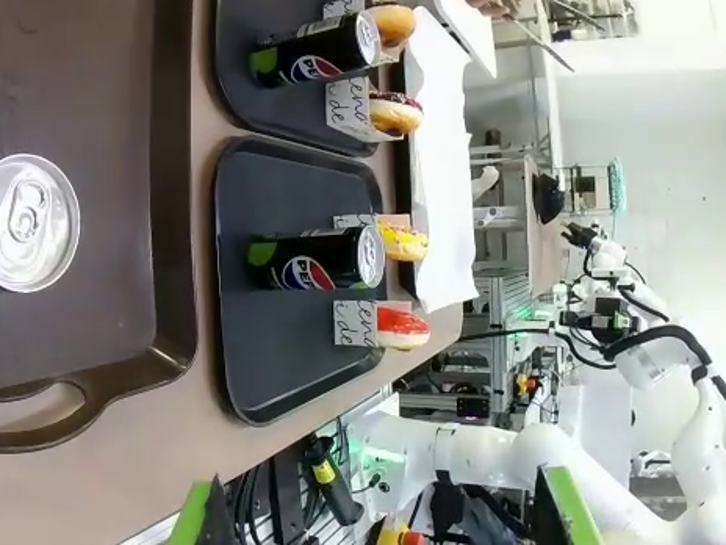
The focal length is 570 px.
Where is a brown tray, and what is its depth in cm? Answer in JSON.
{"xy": [35, 35], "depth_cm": 28.4}
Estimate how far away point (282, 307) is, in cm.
55.1
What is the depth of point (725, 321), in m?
4.425
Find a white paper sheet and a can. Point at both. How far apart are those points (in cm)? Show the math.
White paper sheet: at (434, 58), depth ≈ 83.8 cm
Can: at (334, 47), depth ≈ 45.1 cm
Difference across the image ≈ 21.1 cm
Depth difference = 83.8 - 45.1 = 38.7 cm
Total distance = √(difference across the image² + depth difference²) = √(21.1² + 38.7²) = 44.1 cm
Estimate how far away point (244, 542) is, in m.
0.699
